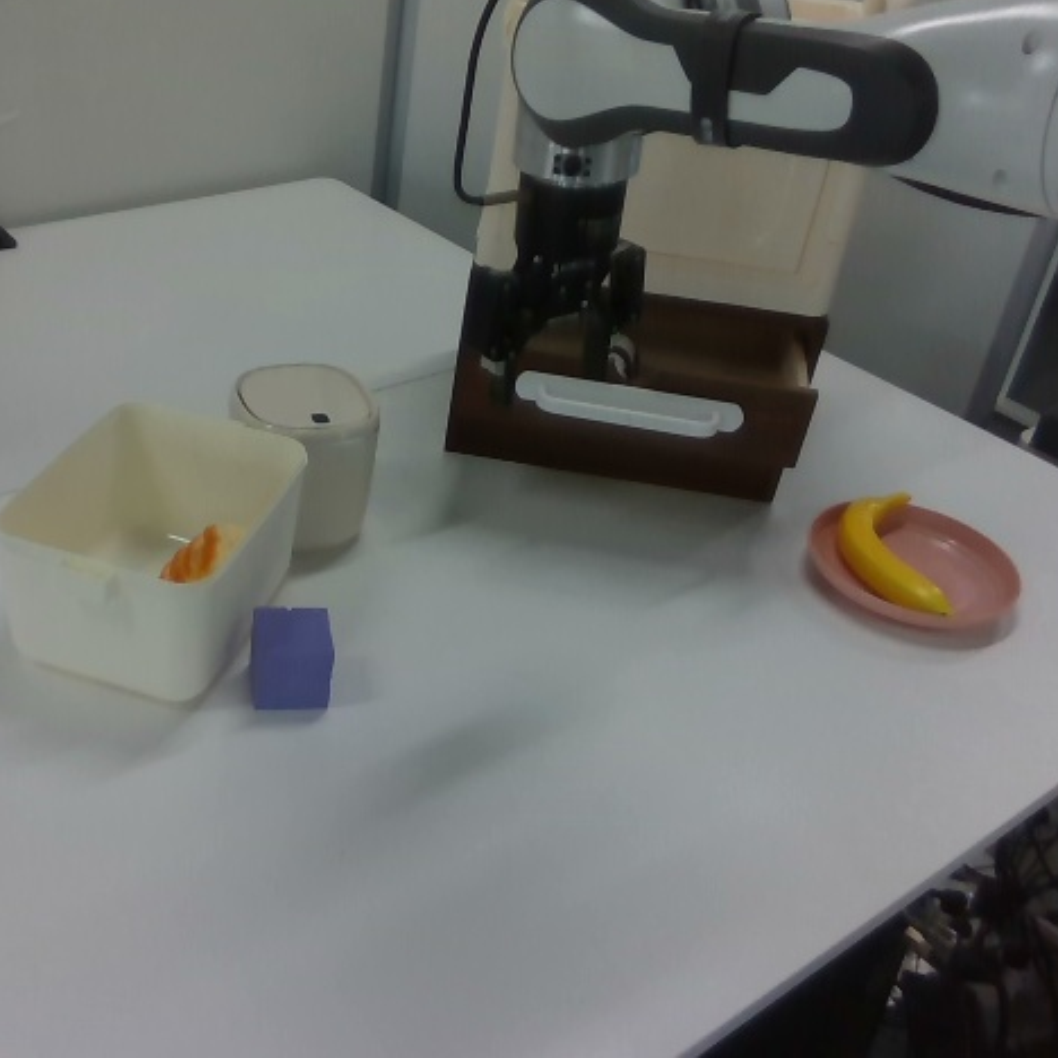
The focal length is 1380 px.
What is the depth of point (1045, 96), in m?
0.624
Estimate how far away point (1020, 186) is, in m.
0.653
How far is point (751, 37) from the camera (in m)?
0.689
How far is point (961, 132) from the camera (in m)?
0.650
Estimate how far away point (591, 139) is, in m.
0.787
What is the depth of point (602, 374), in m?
1.044
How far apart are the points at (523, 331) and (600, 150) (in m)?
0.137
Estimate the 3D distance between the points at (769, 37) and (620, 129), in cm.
10.7
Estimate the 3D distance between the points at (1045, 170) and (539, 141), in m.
0.348
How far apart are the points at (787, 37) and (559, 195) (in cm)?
26.0
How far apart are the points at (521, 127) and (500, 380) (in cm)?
17.8
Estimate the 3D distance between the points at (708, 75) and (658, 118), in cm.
3.9
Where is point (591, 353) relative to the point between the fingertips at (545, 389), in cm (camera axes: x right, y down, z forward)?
3.6, -2.8, 1.1
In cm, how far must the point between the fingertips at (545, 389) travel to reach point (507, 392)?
4.9
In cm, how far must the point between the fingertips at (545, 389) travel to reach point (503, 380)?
5.3
